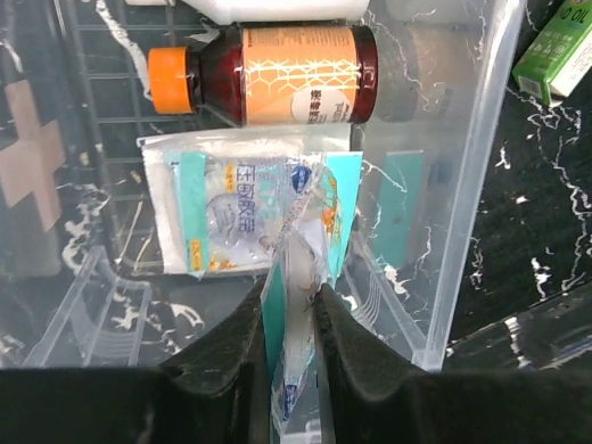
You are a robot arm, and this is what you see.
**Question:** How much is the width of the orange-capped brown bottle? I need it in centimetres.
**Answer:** ~4.0 centimetres.

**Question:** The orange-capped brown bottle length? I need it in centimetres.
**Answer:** ~9.7 centimetres.

